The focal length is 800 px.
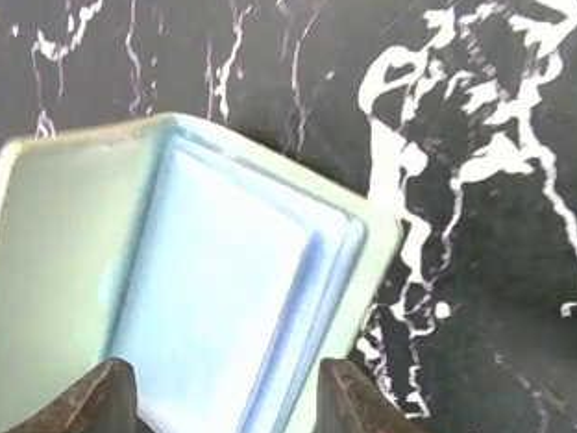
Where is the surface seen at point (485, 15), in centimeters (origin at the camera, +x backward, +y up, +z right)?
(-21.3, 5.1, 5.1)

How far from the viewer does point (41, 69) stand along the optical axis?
31.0 centimetres

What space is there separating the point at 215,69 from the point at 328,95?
43 mm

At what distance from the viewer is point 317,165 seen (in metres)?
0.25

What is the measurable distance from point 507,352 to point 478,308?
14 millimetres

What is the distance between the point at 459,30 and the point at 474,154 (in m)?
0.03

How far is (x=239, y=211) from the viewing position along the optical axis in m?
0.24

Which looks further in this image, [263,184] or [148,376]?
[148,376]

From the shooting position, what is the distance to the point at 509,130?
0.698 feet

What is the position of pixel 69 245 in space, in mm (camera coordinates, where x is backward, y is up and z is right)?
(-222, -8, -61)

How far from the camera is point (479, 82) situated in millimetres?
216

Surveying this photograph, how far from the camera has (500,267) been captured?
21.8 centimetres

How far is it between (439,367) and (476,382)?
1.1 cm

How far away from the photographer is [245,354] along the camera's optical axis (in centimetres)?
25.0

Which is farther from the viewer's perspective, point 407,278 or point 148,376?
point 148,376

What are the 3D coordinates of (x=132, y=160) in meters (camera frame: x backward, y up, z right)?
(-0.238, 0.016, -0.046)

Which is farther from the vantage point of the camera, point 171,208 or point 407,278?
point 171,208

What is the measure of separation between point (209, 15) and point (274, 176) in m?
0.06

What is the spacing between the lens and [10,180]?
0.19m

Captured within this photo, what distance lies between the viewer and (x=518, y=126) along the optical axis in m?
0.21
